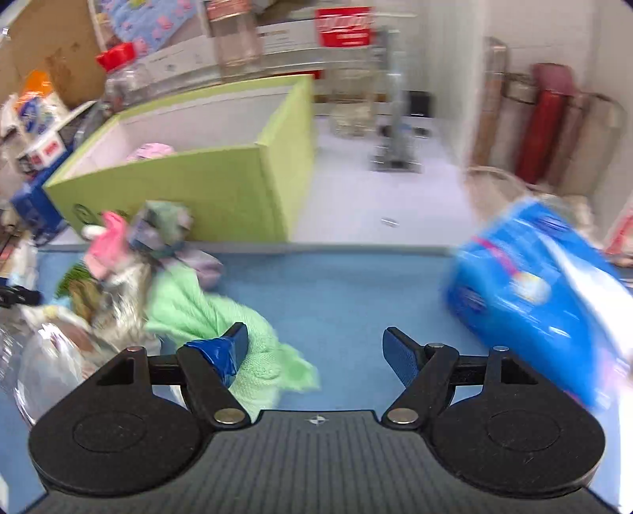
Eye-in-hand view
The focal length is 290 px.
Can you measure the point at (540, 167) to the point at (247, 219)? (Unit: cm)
They're about 50.6 cm apart.
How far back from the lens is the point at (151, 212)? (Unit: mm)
Somewhere near 187 mm.
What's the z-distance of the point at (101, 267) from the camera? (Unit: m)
Roughly 0.234 m.
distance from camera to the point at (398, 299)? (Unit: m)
That's 0.203 m.
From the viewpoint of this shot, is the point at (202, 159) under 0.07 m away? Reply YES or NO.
NO
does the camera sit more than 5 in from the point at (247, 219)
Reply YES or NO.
YES
